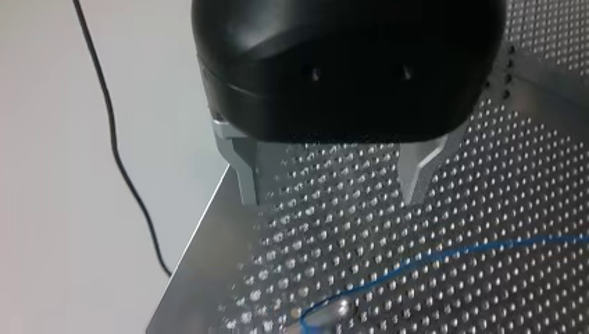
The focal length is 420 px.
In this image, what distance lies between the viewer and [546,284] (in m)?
0.457

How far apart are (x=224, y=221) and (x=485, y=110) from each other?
0.368 m

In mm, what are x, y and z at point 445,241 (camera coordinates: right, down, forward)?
(155, 65, 449)

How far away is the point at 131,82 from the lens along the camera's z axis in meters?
0.438

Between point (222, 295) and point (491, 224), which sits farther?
point (491, 224)

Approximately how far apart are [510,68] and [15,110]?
0.607 meters

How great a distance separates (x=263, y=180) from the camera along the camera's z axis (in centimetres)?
42.6

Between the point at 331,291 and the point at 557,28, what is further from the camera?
the point at 557,28

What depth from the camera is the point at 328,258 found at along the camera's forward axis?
0.408m

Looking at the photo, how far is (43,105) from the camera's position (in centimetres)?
42.8

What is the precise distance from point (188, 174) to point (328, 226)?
14.8 centimetres

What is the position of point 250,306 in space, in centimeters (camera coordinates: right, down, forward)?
(-4.3, 11.2, 37.3)

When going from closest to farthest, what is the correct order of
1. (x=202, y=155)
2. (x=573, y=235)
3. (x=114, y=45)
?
(x=202, y=155) → (x=114, y=45) → (x=573, y=235)

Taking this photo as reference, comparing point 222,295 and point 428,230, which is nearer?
point 222,295

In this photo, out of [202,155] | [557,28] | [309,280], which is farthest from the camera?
[557,28]

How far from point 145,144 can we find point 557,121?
52.4 cm

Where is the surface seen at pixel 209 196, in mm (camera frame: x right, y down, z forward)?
(-87, 16, 408)

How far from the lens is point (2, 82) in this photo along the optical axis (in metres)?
0.429

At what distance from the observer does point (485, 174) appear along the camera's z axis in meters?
0.501

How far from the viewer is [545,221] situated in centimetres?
49.3

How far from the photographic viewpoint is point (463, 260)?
0.444 m

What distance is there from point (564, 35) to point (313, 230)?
0.543 metres

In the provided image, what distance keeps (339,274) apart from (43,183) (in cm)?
29.1
